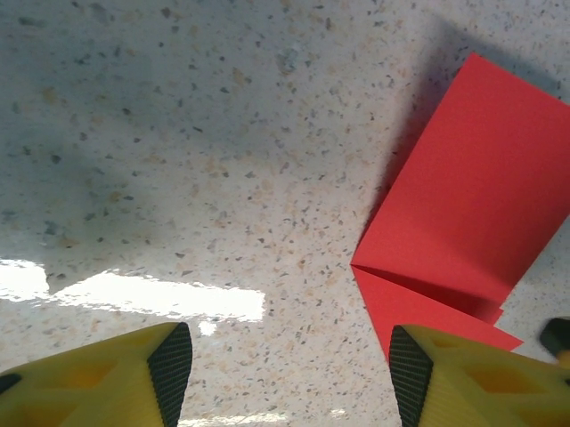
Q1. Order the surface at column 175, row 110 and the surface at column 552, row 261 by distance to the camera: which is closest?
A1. The surface at column 175, row 110.

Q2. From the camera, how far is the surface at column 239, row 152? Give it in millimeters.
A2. 120 mm.

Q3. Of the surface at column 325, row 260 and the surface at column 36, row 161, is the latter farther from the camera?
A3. No.

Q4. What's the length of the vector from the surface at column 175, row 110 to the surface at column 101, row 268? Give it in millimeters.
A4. 56 mm.

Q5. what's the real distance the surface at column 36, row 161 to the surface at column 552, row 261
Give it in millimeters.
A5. 315 mm.

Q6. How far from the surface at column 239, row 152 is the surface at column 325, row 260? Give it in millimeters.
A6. 63 mm.

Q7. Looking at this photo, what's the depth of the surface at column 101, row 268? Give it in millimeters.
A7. 111 mm.

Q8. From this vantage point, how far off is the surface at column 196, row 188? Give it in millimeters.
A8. 117 mm.

